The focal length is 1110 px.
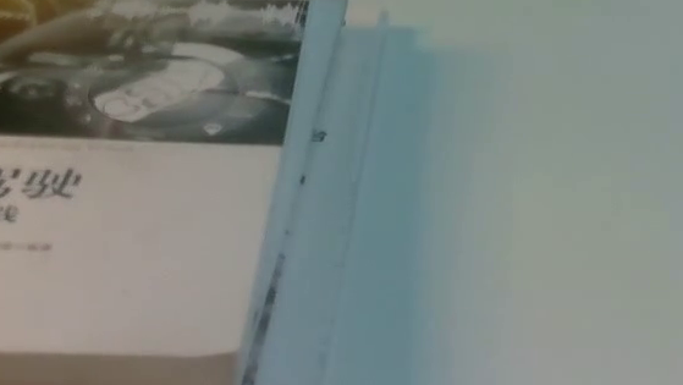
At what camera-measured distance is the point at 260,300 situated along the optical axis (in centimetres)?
27.6

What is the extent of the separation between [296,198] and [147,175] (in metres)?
0.048

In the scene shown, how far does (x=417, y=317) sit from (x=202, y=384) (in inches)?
3.47

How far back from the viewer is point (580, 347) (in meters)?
0.310

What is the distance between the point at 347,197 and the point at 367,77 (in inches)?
3.10

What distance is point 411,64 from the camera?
454 mm

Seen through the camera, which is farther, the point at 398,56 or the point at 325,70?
the point at 398,56

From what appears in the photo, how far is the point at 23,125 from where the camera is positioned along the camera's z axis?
13.01 inches

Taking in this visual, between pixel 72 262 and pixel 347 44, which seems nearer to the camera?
pixel 72 262

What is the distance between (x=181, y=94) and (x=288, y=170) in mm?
50

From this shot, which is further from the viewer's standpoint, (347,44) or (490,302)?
(347,44)

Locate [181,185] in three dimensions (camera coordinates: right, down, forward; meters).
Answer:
(-0.041, -0.002, 0.304)

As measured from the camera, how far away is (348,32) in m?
0.445

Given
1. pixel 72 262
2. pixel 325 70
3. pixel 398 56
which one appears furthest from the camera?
pixel 398 56

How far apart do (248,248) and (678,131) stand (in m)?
0.194

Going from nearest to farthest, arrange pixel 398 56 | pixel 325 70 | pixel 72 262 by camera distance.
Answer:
pixel 72 262, pixel 325 70, pixel 398 56

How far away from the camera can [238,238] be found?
0.286 meters

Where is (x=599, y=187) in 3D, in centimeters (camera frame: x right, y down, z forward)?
(8.8, -0.2, 37.4)

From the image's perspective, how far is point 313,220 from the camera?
0.344 m

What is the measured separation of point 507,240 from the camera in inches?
13.89

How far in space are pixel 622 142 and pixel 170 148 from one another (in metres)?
0.168

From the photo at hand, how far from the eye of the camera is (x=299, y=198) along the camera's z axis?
340mm

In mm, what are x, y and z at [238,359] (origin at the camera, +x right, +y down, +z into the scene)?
(-23, 37, 255)
